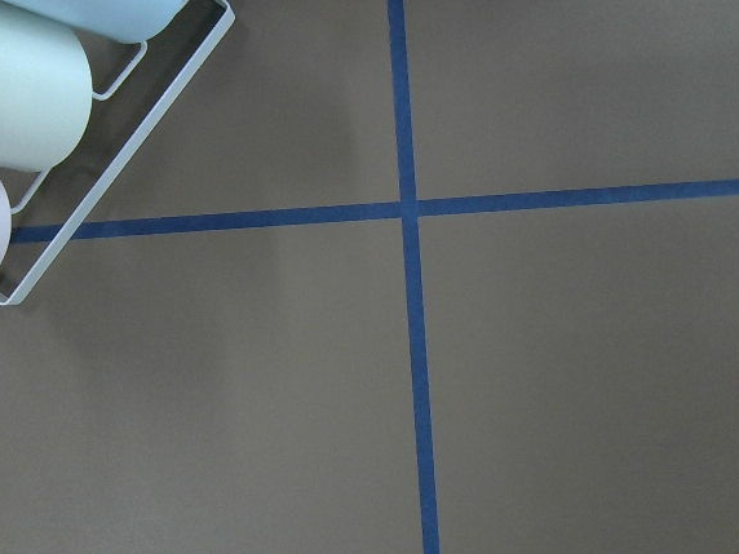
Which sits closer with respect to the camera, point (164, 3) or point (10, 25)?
point (10, 25)

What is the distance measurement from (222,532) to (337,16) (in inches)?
12.69

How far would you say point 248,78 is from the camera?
14.44 inches

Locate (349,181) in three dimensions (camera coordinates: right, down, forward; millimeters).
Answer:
(-12, -58, 366)

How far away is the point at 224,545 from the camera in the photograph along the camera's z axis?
36.3cm

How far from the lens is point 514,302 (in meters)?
0.36

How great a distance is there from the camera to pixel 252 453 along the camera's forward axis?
0.36 m

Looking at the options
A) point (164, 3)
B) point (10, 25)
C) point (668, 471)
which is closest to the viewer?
point (10, 25)

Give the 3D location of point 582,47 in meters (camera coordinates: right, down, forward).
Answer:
(0.129, -0.139, 0.367)

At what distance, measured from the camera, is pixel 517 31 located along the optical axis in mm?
367

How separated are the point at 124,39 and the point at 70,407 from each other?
0.718ft

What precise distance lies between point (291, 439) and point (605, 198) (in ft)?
0.79

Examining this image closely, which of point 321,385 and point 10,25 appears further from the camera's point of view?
point 321,385

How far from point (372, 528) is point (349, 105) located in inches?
10.14

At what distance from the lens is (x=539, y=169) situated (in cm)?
36.6

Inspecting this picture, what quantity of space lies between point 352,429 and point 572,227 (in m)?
0.18

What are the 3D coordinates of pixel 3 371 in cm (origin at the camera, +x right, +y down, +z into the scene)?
(-22.5, 5.8, 36.5)

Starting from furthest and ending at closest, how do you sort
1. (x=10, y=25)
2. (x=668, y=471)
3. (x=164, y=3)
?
(x=668, y=471)
(x=164, y=3)
(x=10, y=25)

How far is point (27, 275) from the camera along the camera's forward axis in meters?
0.36

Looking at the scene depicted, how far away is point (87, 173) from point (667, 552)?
42.0 centimetres

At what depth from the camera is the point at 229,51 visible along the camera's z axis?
36.7cm

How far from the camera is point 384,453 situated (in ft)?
1.19

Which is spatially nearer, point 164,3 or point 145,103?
point 164,3
